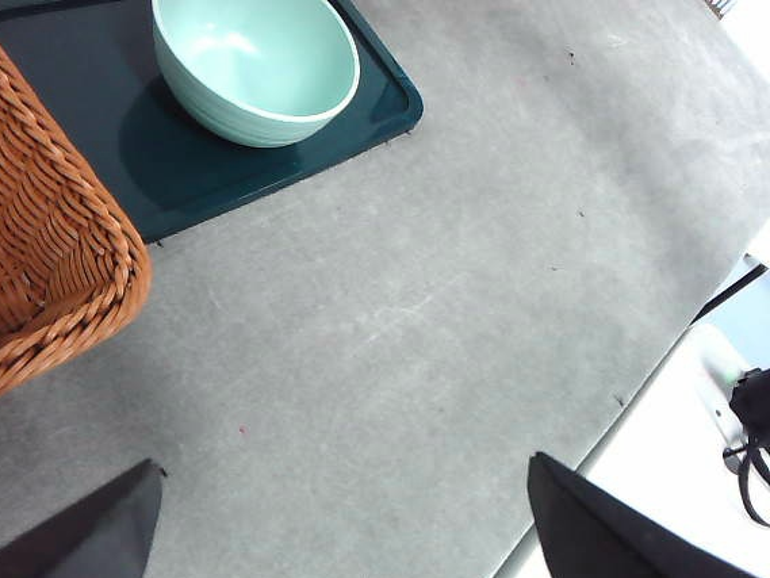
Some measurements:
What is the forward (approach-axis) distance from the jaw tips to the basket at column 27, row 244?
around 0.169 meters
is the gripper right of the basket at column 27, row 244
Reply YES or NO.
YES
